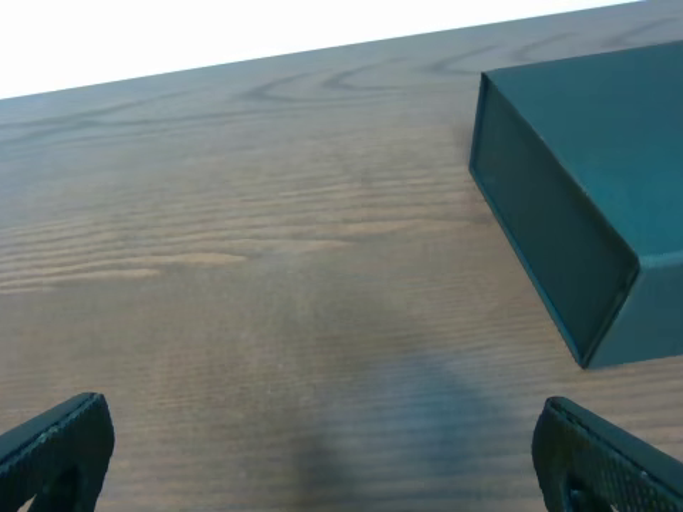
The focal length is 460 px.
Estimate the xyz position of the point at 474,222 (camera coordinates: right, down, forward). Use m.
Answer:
(0.093, -0.023, 0.330)

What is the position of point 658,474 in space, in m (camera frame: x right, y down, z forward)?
(0.044, 0.030, 0.065)

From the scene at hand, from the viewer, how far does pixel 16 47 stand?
52.3 cm

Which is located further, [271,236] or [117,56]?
[117,56]

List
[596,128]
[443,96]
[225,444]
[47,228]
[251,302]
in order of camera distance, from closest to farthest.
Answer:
1. [225,444]
2. [596,128]
3. [251,302]
4. [47,228]
5. [443,96]

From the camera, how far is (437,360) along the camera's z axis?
0.256m

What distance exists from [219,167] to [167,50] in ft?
0.826

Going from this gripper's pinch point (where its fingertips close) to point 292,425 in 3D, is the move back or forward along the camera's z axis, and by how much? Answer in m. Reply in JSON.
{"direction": "forward", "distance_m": 0.140}

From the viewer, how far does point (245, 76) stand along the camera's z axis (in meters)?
0.536

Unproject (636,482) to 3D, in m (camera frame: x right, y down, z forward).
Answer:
(0.042, 0.033, 0.068)

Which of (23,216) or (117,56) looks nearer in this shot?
(23,216)

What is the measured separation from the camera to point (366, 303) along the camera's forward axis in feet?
0.941

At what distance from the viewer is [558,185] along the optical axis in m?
0.244

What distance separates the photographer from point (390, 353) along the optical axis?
0.261 metres

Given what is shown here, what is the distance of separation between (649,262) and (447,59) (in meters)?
0.395

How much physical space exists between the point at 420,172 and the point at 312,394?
0.207 meters

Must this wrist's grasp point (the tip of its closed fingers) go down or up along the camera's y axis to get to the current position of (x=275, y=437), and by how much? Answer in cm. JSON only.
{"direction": "down", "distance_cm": 5.8}

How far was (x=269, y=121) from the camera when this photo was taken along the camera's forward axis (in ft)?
1.492

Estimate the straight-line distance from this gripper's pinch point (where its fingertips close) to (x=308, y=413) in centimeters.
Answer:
15.3

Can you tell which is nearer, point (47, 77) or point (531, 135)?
point (531, 135)

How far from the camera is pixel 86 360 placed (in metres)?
0.271

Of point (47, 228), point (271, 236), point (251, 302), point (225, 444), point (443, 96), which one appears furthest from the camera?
point (443, 96)

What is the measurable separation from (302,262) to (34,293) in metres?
0.190

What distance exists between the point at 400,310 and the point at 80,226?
26.5cm

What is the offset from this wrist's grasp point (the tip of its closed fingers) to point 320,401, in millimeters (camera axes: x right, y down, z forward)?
(-6, 43, 149)

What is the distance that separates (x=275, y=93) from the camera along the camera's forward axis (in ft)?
1.627

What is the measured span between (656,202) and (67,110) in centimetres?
56.6
